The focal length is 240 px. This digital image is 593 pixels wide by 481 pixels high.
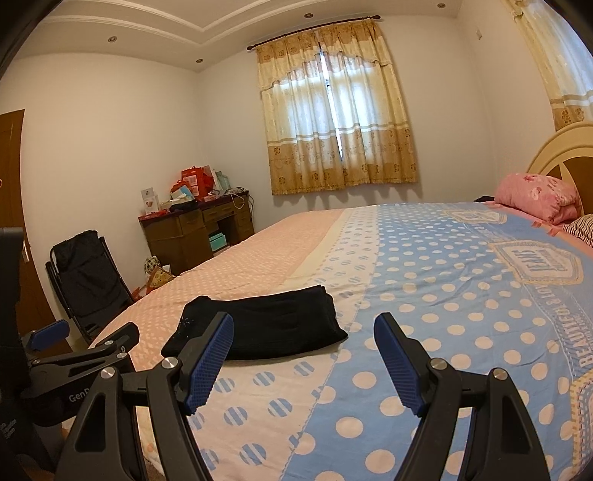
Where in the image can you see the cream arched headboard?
(567, 147)

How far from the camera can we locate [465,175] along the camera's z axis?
181.5 centimetres

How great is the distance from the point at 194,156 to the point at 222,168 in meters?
0.393

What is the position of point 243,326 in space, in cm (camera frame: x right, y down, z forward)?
(-9.5, 15.2, 38.9)

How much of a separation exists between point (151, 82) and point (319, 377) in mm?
3049

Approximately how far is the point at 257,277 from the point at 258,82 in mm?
2540

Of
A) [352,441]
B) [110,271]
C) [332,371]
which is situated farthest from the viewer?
[110,271]

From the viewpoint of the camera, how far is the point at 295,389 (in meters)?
0.264

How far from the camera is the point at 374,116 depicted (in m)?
1.971

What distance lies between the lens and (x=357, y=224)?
1.060 meters

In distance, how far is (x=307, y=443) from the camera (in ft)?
0.605

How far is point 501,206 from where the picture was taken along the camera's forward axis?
97.3 centimetres

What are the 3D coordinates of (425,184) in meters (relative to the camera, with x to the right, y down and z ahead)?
(1.258, -0.570, 2.013)

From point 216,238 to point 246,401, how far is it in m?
2.114

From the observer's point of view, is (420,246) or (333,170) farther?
(333,170)

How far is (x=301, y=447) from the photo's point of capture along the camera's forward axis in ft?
0.589

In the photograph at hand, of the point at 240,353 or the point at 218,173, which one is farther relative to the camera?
the point at 218,173

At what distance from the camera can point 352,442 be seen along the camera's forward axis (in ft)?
0.572
